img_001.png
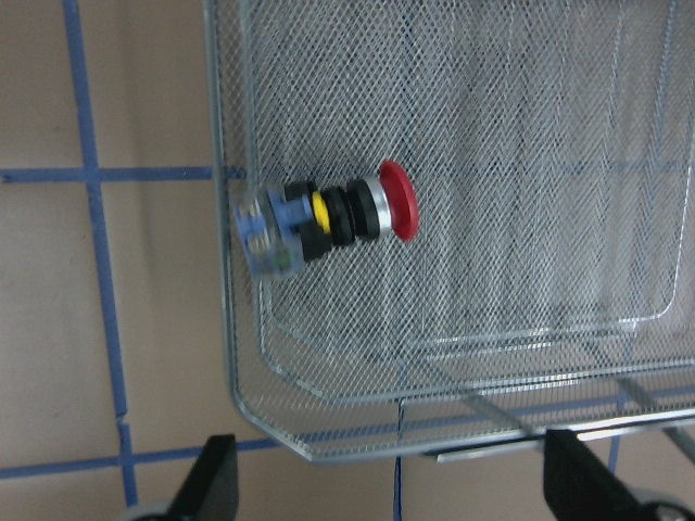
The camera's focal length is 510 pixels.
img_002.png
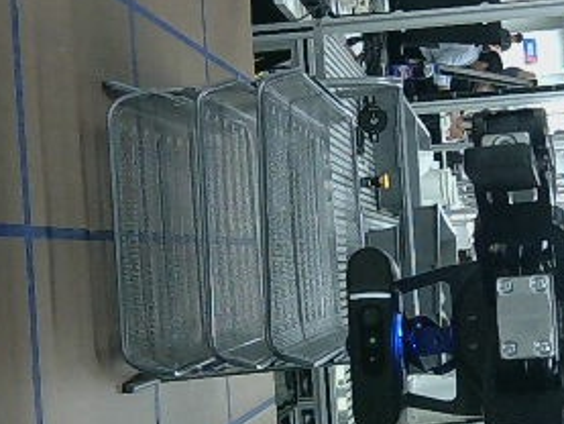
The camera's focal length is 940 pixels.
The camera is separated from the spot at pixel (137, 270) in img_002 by 35.7 inches.
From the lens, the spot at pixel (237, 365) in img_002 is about 36.5 inches away.
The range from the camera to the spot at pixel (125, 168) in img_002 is 36.0 inches.
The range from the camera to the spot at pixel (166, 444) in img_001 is 16.8 inches.
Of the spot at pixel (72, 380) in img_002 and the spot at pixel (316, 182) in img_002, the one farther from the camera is the spot at pixel (316, 182) in img_002.
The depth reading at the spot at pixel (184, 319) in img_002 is 37.3 inches.
